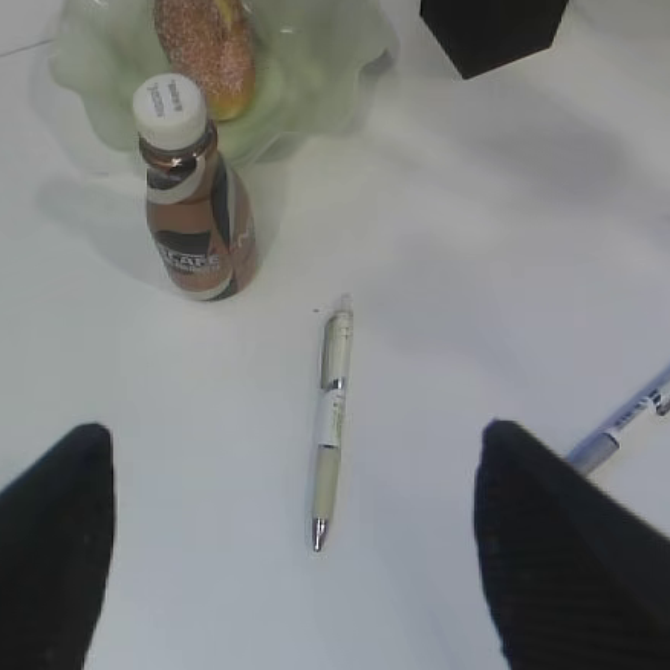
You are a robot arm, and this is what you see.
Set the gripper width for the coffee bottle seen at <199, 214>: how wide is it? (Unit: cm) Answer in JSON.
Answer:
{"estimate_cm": 4.6}
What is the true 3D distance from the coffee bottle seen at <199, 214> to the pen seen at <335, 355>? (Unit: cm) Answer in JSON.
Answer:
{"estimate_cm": 12.1}
